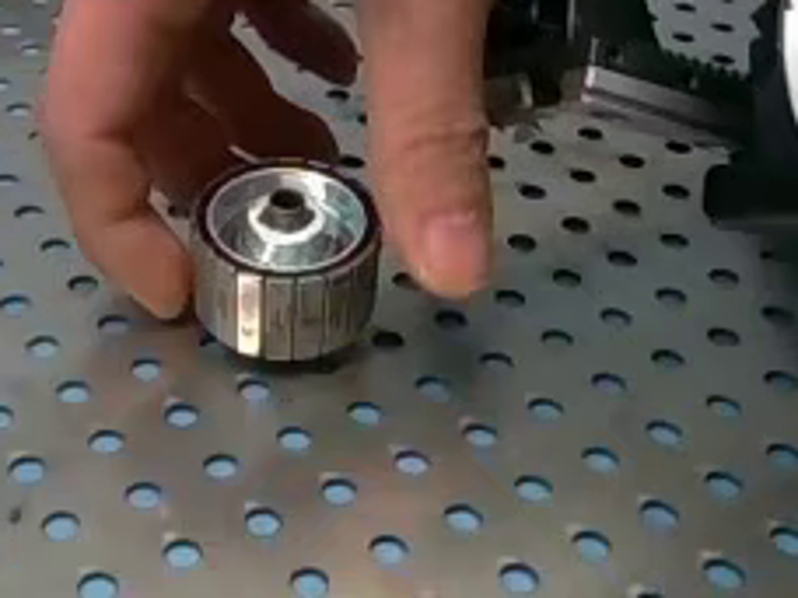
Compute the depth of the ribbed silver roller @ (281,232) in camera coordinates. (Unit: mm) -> 273 millimeters
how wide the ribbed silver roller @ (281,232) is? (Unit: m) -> 0.04 meters
